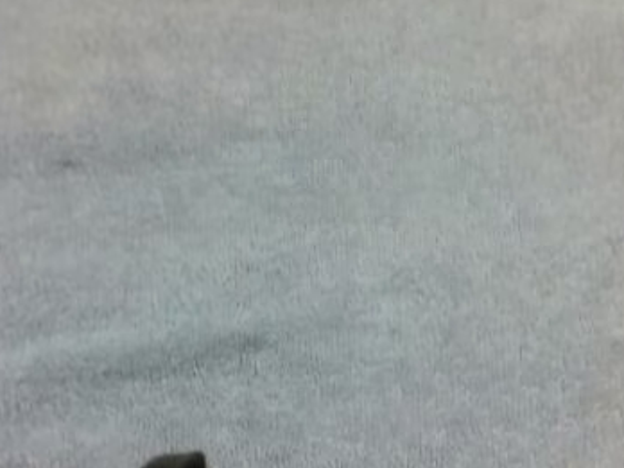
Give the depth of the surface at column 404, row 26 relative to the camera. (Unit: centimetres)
51.9
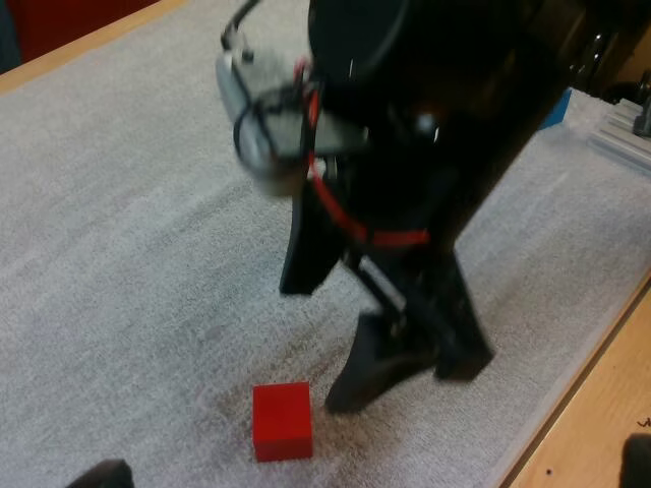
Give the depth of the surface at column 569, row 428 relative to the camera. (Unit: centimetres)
43.4
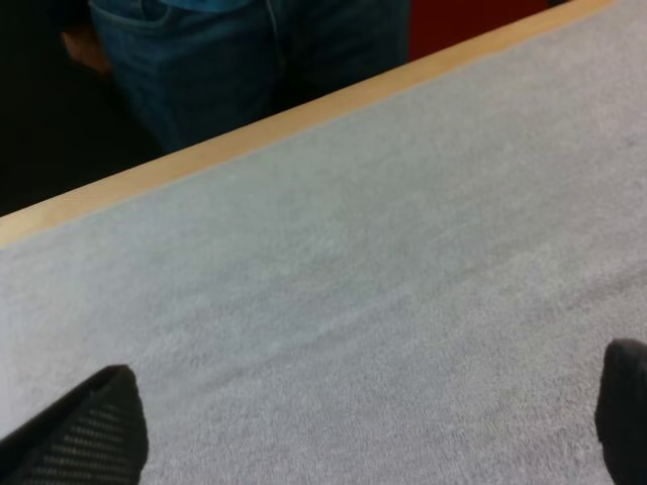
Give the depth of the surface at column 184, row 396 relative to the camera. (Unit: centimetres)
38.4
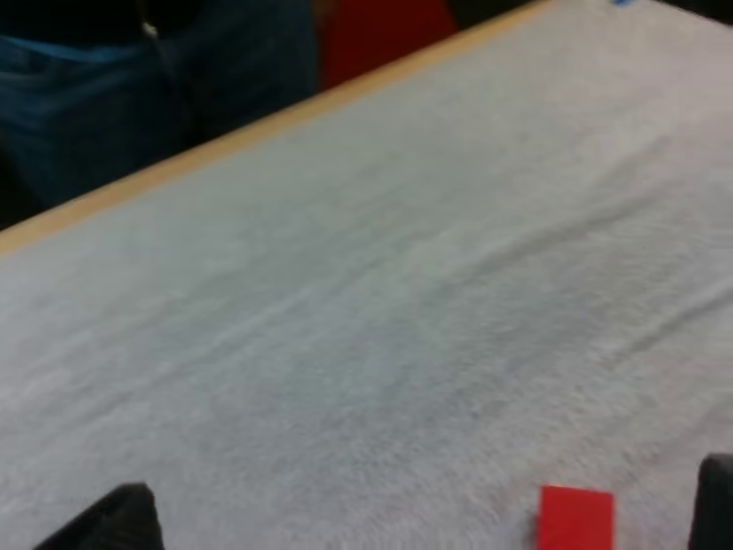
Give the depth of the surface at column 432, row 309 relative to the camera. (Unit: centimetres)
44.9
